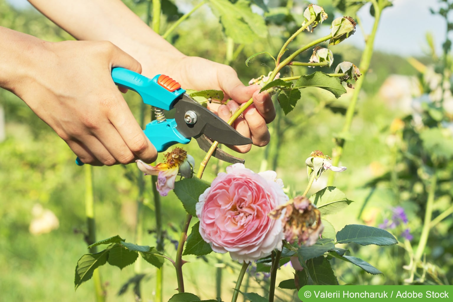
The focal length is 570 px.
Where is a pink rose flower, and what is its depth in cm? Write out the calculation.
Location: (242, 213)
Edge pixels: (239, 260), (245, 167)
Size in pixels = sqrt((245 - 239)**2 + (260 - 167)**2) = 93 px
Physical size ~ 7.7 cm
Distance = focal length * physical size / size in pixels = 570 * 7.7 / 93 = 47.2 cm
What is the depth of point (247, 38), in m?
0.744
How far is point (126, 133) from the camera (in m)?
0.607
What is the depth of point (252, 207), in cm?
47.6
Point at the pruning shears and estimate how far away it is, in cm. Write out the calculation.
Location: (183, 116)
Edge pixels: (112, 75), (243, 159)
Size in pixels = sqrt((243 - 112)**2 + (159 - 75)**2) = 156 px
Physical size ~ 16.4 cm
Distance = focal length * physical size / size in pixels = 570 * 16.4 / 156 = 59.9 cm
